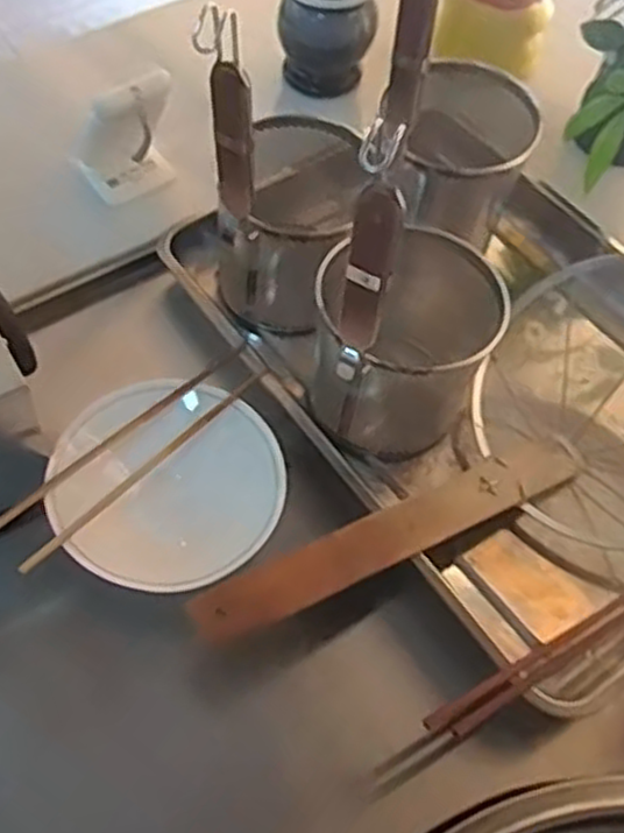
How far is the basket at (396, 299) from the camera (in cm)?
67.2
